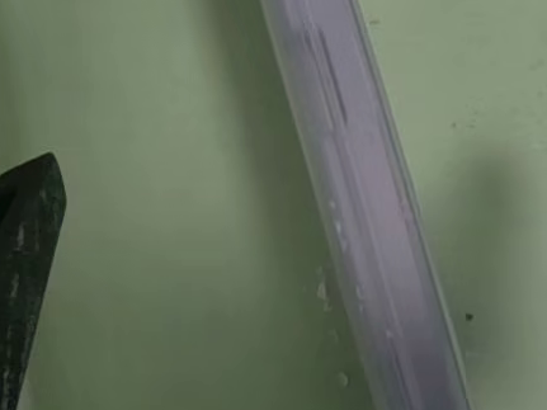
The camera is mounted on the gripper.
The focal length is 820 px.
Q1. How far do you reckon the surface at <263, 217> is from the grey bar at <349, 144>? Answer in meters.
A1. 0.038 meters.

Q2. What is the distance between the camera and the grey bar at <349, 144>? Answer in meters.
A2. 0.136 meters.

Q3. Need the farther of the surface at <458, 405> and the surface at <338, 338> from the camera.
A3. The surface at <338, 338>.

Q4. How far away from the viewer does the surface at <100, 64> sit? Answer in meters.
A4. 0.175 meters.

Q5. Give the depth of the surface at <509, 408> relative to the camera. Answer in meters.
A5. 0.159 meters.

Q6. The surface at <328, 178> — depth? Answer in meters.
A6. 0.136 meters.

Q7. How far is the surface at <519, 359> from the surface at <458, 405>? Answer in meters.
A7. 0.039 meters.

Q8. Report the depth value at the surface at <519, 359>. Answer in meters.
A8. 0.160 meters.

